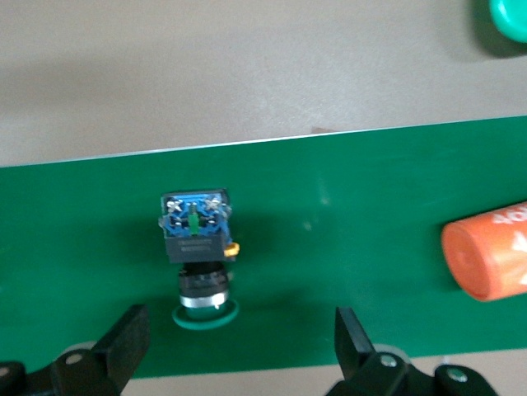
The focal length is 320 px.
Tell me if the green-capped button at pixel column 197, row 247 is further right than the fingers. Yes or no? no
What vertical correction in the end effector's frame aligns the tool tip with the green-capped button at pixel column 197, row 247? 1.2 inches up
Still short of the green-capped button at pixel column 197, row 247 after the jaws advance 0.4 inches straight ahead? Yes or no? yes
